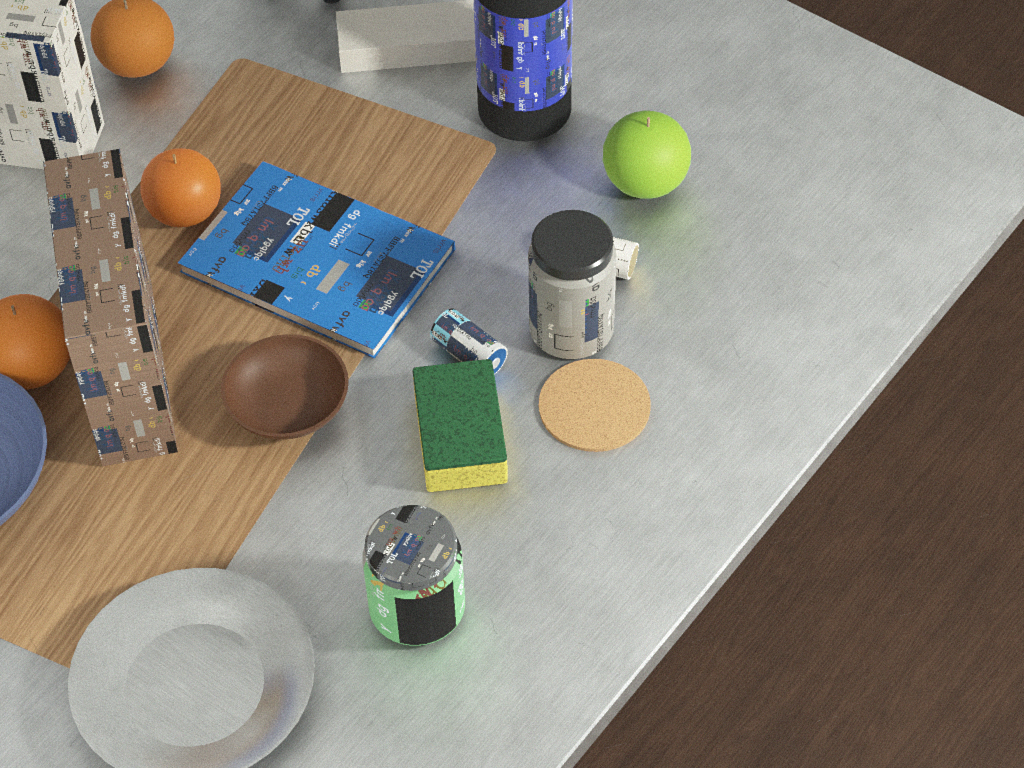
[INFO] the jar at (571, 284) distance to camera (meters): 1.77
[INFO] the box at (109, 307) distance to camera (meters): 1.67
[INFO] camera depth of the plate at (191, 672) (meters): 1.67
[INFO] camera-to-spot at pixel (410, 270) distance (meters): 1.89
[INFO] the coaster at (594, 405) depth from viewpoint (meters): 1.82
[INFO] camera range to the spot at pixel (177, 225) (meters): 1.92
[INFO] the spot at pixel (929, 425) camera distance (meters): 2.68
[INFO] the spot at pixel (362, 299) camera depth (meters): 1.88
